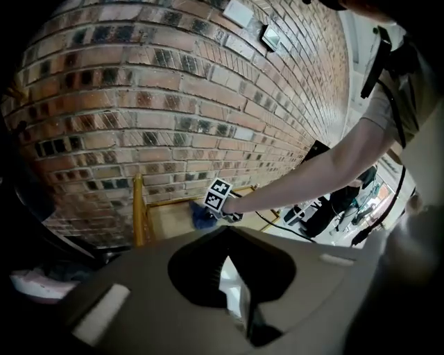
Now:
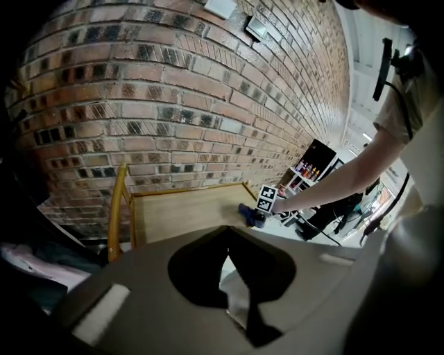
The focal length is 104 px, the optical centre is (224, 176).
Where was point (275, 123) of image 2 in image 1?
[282, 129]
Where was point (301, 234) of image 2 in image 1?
[304, 232]
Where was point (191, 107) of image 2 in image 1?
[209, 117]
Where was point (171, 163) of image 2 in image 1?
[185, 172]
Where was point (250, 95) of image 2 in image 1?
[262, 104]
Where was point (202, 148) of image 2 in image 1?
[216, 156]
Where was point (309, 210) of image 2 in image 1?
[310, 208]
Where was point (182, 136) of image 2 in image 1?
[199, 145]
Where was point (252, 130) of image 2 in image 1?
[262, 137]
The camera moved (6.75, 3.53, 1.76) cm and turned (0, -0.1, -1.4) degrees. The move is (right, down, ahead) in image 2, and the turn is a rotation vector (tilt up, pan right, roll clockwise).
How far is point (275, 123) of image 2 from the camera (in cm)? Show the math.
Same point in image 1: (282, 129)
Lens distortion: too large to triangulate
Estimated depth ≈ 57.9 cm
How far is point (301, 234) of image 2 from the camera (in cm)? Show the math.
Same point in image 1: (304, 232)
Lens distortion: too large to triangulate
Estimated depth ≈ 132.7 cm
